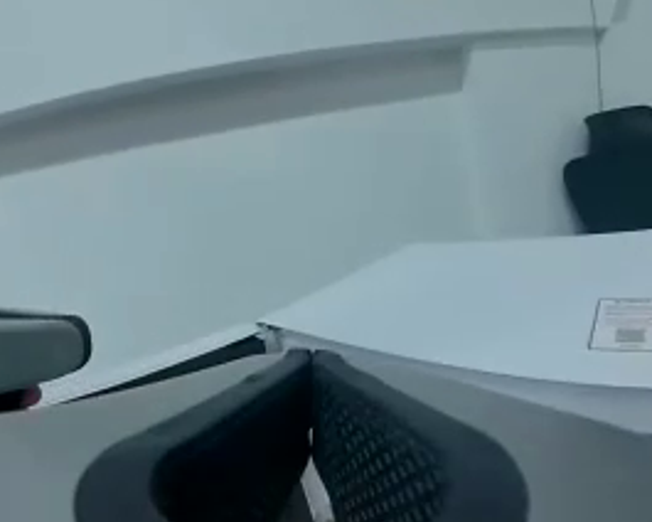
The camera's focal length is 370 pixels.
The spot at (x=338, y=328) or the spot at (x=254, y=227): which one is nearer the camera?

The spot at (x=338, y=328).

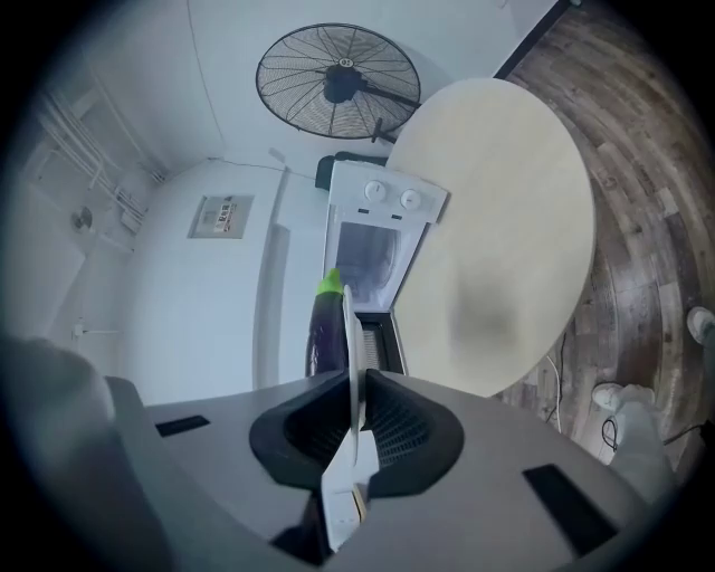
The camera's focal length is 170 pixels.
The spot at (x=436, y=153) or the spot at (x=244, y=321): which one is nearer the camera?

The spot at (x=436, y=153).

